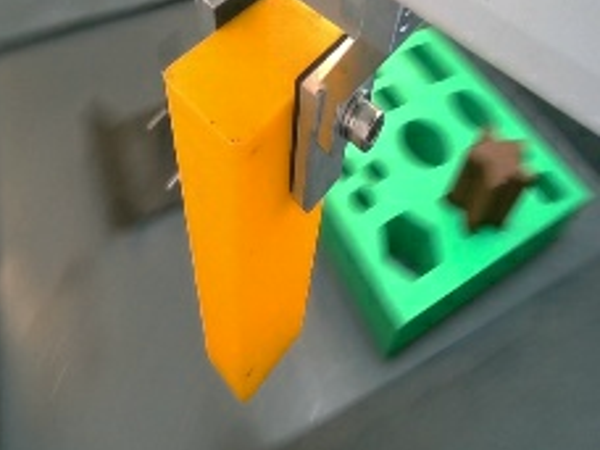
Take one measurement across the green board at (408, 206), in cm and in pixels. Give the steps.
True size ≈ 23.9 cm
Edges: (339, 272), (511, 109)
Apparent size = √((511 − 339)² + (272 − 109)²) = 237 px
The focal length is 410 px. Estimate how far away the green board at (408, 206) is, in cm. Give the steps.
Distance from the camera = focal length × true size ÷ apparent size = 410 × 23.9 ÷ 237 = 41.3 cm
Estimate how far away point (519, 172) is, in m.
0.329
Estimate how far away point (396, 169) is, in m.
0.397
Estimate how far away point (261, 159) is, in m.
0.122
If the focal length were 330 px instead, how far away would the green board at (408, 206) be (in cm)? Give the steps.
Distance from the camera = focal length × true size ÷ apparent size = 330 × 23.9 ÷ 237 = 33.3 cm
